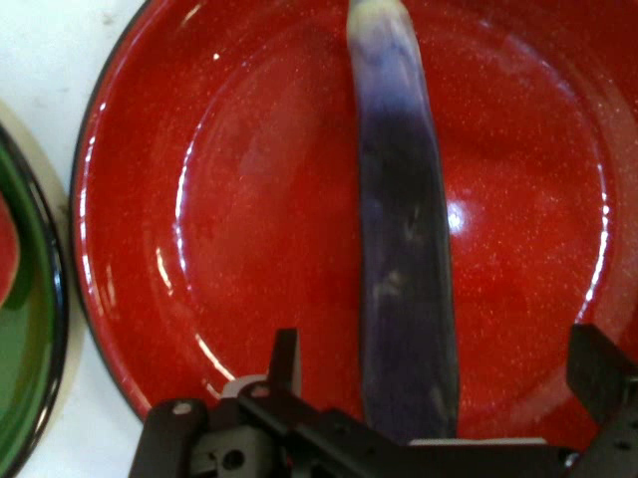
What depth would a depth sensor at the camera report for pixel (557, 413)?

0.249 meters

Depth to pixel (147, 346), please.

0.248 meters

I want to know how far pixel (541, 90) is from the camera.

0.247 meters

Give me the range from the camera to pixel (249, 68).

0.252 meters

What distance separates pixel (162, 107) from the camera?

0.246 meters

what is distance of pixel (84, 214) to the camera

0.234 meters

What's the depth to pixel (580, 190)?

0.249 meters

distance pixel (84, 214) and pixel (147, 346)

0.059 meters

